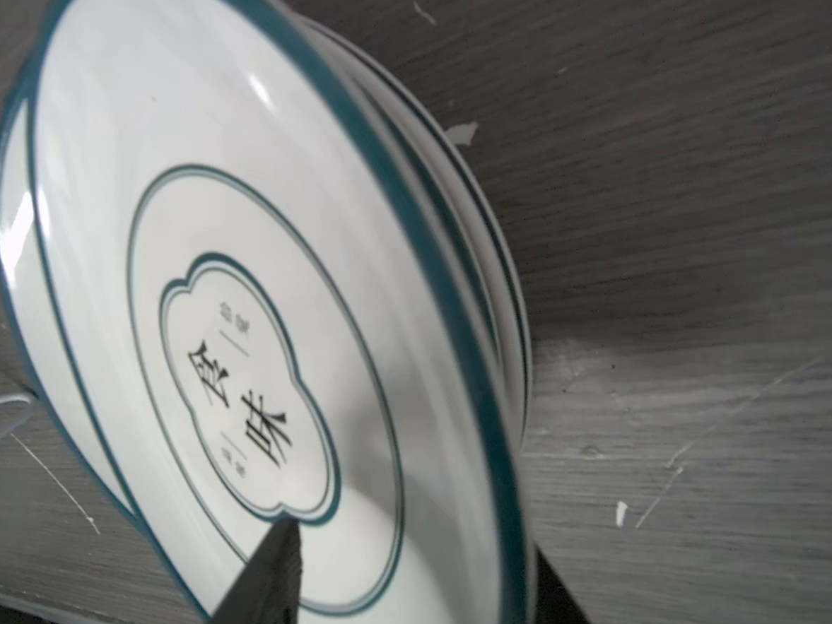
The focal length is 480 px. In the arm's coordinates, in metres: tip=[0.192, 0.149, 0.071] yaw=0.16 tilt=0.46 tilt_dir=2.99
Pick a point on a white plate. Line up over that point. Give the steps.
White plate: pixel (242, 239)
Where the gripper would land: (490, 388)
Error right in the image ≈ -0.042 m
Error up in the image ≈ 0.051 m
Image right, in the arm's axes = (cos(yaw), sin(yaw)) = (cos(0.16), sin(0.16)) = (0.987, 0.159)
Image up, in the arm's axes = (-sin(yaw), cos(yaw)) = (-0.159, 0.987)
Move = error right · image right + error up · image up = -0.042 · (0.987, 0.159) + 0.051 · (-0.159, 0.987) = (-0.050, 0.044) m
Target = tip + move = (0.192, 0.149) + (-0.050, 0.044) = (0.142, 0.193) m
Length of the move = √((-0.050)² + 0.044²) = 0.067 m
Lined up before moving (within 0.02 m)? 0.067 ≥ 0.02, so no
